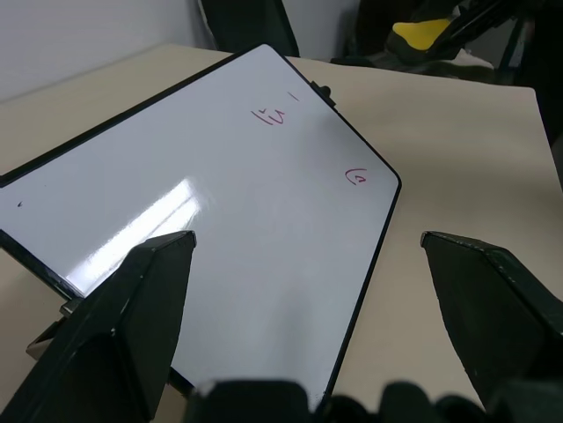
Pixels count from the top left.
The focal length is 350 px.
What distance separates pixel (106, 174) from pixel (345, 150), in mm?
210 mm.
Range to pixel (62, 187), in mm?
155 mm.
Estimate how far pixel (393, 174) lies from pixel (62, 187) in the physical scene. Report lengths in mm.
283 mm.
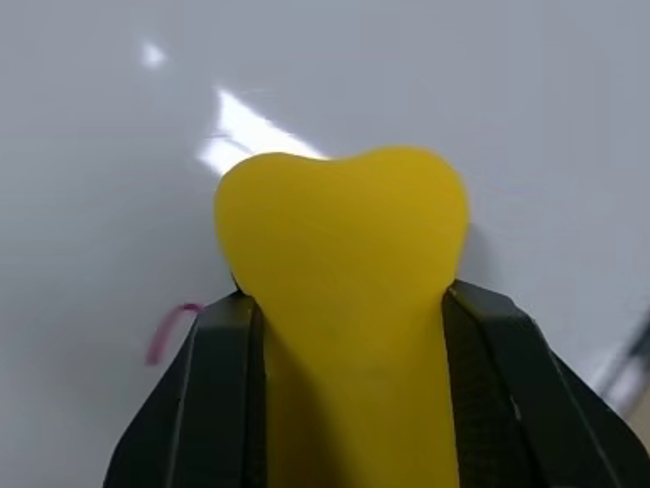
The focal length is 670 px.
What distance separates pixel (509, 429) from pixel (308, 314), in mm?
35 mm.
Range to pixel (308, 314), in mm?
96 mm.
Estimate how far pixel (439, 233) lies from pixel (5, 374) in the physical scene. Report lengths in mm.
86 mm.
